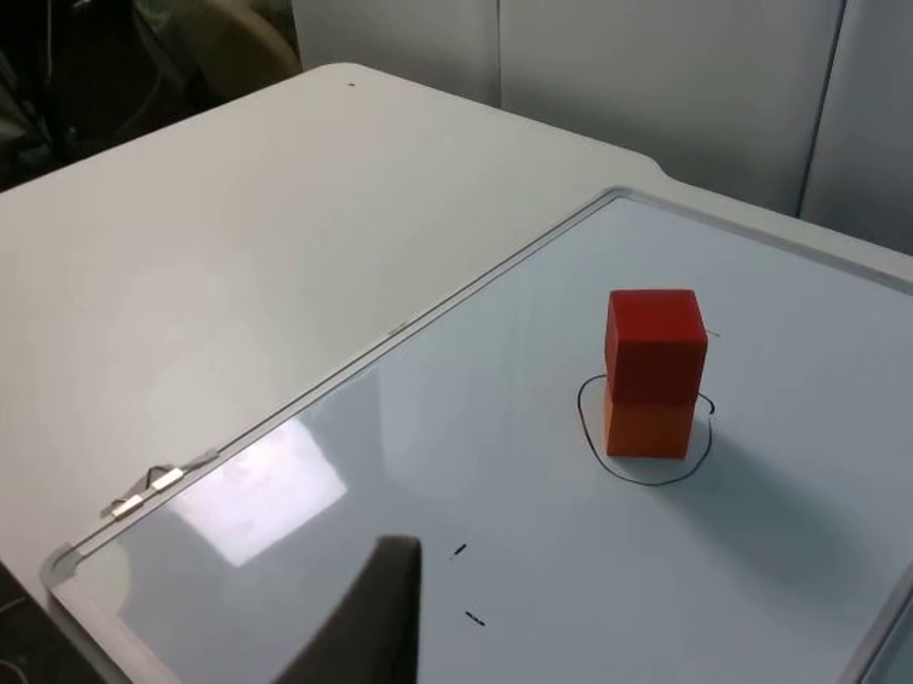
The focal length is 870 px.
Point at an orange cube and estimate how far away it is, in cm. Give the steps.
Pixel: (655, 425)
Endpoints: (604, 420), (691, 425)
Apparent span = sqrt((691 - 604)**2 + (425 - 420)**2) = 87 px
True span ~ 5.2 cm
Distance from the camera = focal length * true span / apparent span = 870 * 5.2 / 87 = 52.0 cm
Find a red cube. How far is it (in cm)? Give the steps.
Pixel: (655, 348)
Endpoints: (656, 291), (656, 403)
Apparent span = 403 - 291 = 112 px
True span ~ 6.7 cm
Distance from the camera = focal length * true span / apparent span = 870 * 6.7 / 112 = 52.0 cm
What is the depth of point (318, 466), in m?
0.565
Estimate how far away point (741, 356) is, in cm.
62.7
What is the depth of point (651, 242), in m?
0.756
